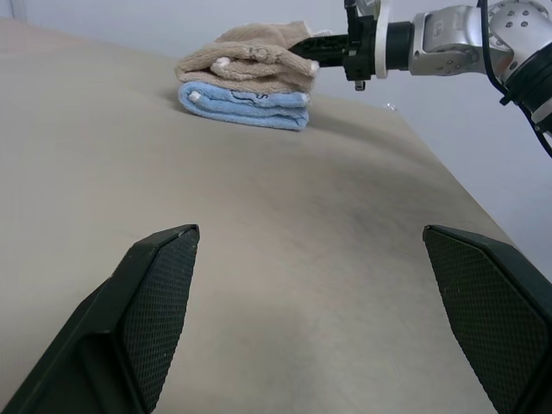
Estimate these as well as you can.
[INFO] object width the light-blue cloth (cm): 3
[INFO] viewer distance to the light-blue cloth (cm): 38
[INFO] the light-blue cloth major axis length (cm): 14
